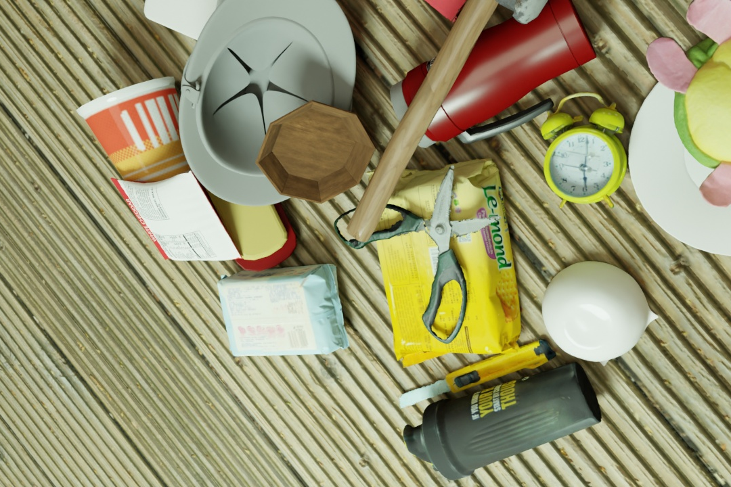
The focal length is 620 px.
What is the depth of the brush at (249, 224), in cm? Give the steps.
Edges: (202, 188), (292, 254)
Real size parallel to the image plane ~ 14.2 cm
Size in the image = sqrt((292 - 202)**2 + (254 - 188)**2) = 112 px
Distance from the camera = focal length * real size / size in the image = 620 * 14.2 / 112 = 78.6 cm
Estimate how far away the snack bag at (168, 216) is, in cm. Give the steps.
Edges: (111, 179), (240, 257)
Real size parallel to the image plane ~ 18.8 cm
Size in the image = sqrt((240 - 111)**2 + (257 - 179)**2) = 151 px
Distance from the camera = focal length * real size / size in the image = 620 * 18.8 / 151 = 77.2 cm
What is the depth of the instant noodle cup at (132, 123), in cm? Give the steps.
Edges: (77, 113), (176, 87)
Real size parallel to the image plane ~ 13.2 cm
Size in the image = sqrt((176 - 77)**2 + (113 - 87)**2) = 102 px
Distance from the camera = focal length * real size / size in the image = 620 * 13.2 / 102 = 80.2 cm
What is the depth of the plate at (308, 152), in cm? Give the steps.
Edges: (267, 178), (363, 125)
Real size parallel to the image plane ~ 12.5 cm
Size in the image = sqrt((363 - 267)**2 + (178 - 125)**2) = 110 px
Distance from the camera = focal length * real size / size in the image = 620 * 12.5 / 110 = 70.5 cm
